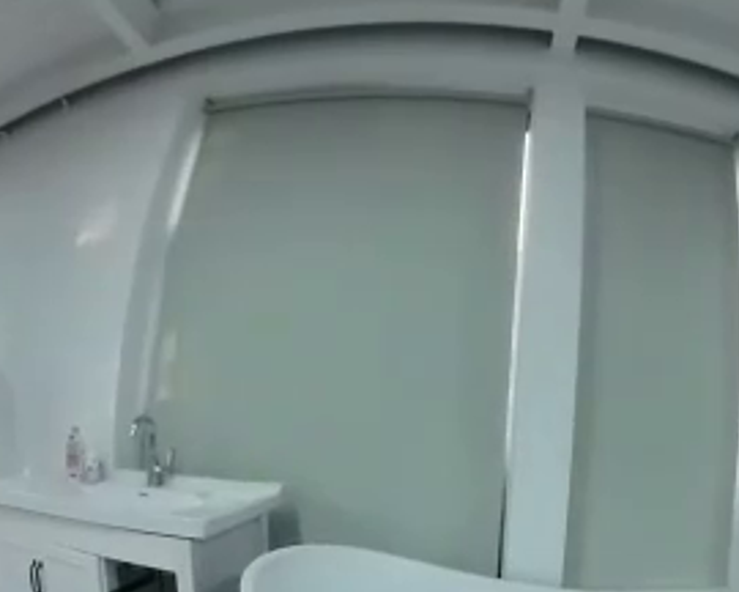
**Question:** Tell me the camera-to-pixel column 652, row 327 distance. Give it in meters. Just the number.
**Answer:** 1.43

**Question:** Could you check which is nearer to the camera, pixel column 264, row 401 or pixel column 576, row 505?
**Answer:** pixel column 576, row 505

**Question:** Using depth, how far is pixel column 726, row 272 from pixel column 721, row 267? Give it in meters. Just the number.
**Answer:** 0.04

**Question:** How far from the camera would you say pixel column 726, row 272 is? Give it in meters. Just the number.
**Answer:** 1.43

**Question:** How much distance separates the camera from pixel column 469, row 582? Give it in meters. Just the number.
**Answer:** 1.10

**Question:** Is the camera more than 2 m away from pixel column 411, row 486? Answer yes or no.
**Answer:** No

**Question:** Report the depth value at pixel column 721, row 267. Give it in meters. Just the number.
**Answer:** 1.45

